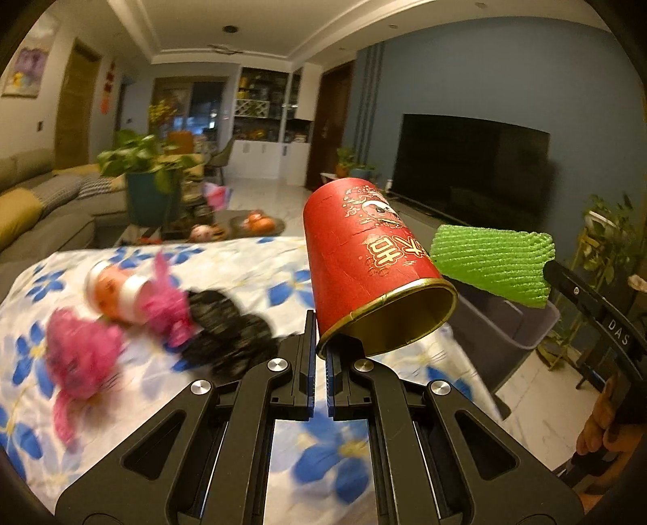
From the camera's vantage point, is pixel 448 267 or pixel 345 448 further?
pixel 448 267

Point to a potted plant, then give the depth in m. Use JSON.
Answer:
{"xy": [145, 186], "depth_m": 0.480}

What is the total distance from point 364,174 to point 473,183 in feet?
4.406

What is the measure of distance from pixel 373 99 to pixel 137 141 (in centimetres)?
300.2

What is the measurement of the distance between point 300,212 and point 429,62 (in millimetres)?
2273

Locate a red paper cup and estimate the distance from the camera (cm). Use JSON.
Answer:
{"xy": [364, 263], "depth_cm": 8.8}

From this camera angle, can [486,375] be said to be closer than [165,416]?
No

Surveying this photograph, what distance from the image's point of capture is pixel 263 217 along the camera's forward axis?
0.914 m

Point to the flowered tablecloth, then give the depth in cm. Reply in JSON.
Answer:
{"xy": [251, 263], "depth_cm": 41.6}

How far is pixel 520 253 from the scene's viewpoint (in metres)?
0.153

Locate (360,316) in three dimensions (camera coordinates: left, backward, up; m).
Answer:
(-0.013, -0.077, -0.019)

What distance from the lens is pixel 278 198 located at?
341.8cm

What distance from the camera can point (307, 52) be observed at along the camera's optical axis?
3.182 metres

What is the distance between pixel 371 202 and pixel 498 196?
175.7cm

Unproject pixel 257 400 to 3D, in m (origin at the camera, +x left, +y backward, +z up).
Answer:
(0.018, -0.060, -0.041)

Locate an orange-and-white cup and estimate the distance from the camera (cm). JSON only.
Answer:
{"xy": [117, 286], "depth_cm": 20.3}

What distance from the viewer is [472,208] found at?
156.2cm

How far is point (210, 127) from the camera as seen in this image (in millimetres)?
4014

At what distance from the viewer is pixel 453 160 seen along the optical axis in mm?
1633

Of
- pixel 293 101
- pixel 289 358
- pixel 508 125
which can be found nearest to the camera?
pixel 289 358

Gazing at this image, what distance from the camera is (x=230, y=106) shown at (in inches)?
155.43

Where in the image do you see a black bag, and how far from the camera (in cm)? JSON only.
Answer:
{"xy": [231, 327], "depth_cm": 20.5}
